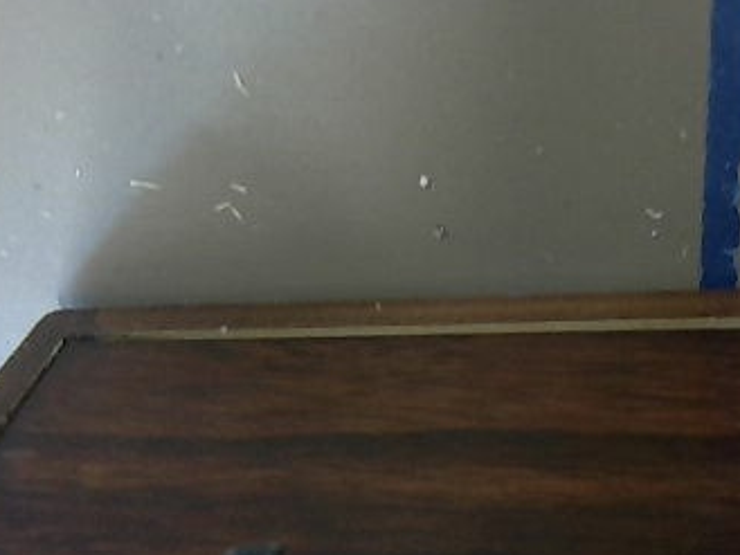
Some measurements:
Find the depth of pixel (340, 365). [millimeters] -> 266 millimeters
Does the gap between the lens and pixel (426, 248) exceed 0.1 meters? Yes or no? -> yes
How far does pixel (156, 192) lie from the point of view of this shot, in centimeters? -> 28.0 centimeters
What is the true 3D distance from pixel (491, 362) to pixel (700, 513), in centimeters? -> 6.8 centimeters
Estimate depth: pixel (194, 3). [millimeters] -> 247 millimeters
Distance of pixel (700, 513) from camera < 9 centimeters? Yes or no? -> no
